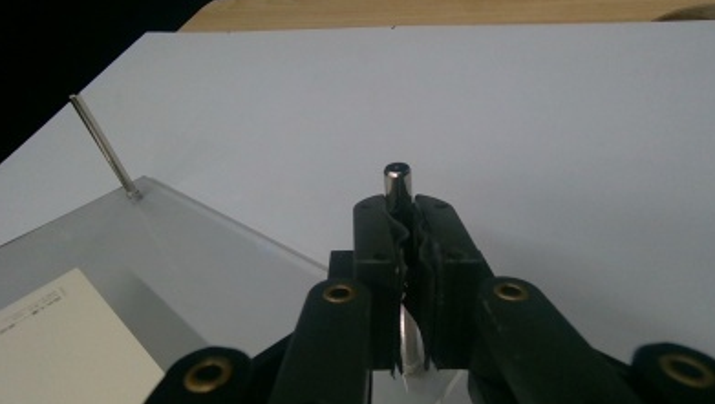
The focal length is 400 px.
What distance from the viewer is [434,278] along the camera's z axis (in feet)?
0.257

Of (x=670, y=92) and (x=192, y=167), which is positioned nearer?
(x=670, y=92)

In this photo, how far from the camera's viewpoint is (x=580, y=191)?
0.138m

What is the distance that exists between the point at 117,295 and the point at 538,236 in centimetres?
20.4

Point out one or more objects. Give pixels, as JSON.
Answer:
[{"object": "white card", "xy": [42, 350]}]

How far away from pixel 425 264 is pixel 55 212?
0.325 metres

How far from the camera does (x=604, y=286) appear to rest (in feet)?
0.382

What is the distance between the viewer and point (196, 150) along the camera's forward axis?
0.269 m

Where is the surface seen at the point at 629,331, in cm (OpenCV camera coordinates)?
(7.5, 3.6, 10.7)

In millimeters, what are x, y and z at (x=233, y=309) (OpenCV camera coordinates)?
(-53, 46, 171)

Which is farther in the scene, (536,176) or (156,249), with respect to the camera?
(156,249)

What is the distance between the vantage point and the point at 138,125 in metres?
0.336

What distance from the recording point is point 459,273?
0.246ft

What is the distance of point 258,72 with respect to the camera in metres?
0.302

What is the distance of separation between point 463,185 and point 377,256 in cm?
9.3

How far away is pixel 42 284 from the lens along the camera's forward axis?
246 mm

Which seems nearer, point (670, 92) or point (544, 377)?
point (544, 377)

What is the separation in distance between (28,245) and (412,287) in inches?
12.26
